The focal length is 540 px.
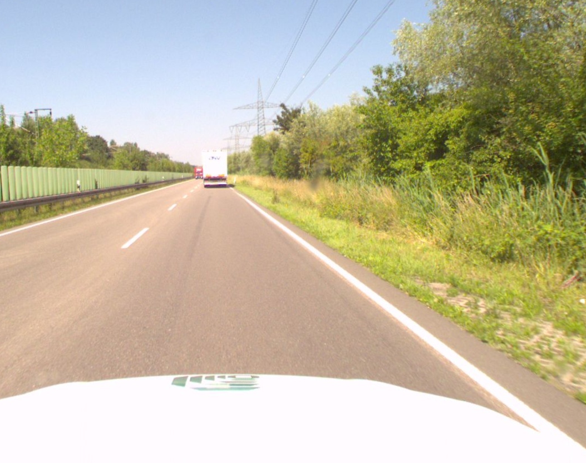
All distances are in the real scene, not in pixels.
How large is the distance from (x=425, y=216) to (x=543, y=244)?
4721 millimetres

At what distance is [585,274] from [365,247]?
3.81 m

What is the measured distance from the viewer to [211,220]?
1753 cm

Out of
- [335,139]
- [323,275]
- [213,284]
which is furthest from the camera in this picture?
[335,139]

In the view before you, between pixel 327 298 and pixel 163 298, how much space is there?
1985 millimetres

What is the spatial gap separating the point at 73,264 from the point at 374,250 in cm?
540

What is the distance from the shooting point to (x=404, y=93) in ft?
72.5

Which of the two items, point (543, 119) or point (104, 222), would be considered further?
point (104, 222)

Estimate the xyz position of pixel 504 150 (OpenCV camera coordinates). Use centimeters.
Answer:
(496, -199, 1388)

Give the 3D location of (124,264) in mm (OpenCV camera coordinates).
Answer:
(-2892, 562, 8922)

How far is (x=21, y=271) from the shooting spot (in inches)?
325

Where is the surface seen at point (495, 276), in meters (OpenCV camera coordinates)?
(2.74, 0.58, 8.23)

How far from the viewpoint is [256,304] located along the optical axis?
632 centimetres

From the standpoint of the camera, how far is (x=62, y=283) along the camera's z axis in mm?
7373

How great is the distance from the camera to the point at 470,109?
1571 centimetres

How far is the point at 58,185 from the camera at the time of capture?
77.5 ft

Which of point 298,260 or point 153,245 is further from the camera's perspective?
point 153,245

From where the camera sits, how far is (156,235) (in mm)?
13050

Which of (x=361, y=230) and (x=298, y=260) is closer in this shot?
(x=298, y=260)

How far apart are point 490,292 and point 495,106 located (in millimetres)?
9088

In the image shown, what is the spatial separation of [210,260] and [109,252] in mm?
2303

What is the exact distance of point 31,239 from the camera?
1249 centimetres

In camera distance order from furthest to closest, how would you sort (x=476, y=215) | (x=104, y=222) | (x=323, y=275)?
(x=104, y=222) > (x=476, y=215) > (x=323, y=275)
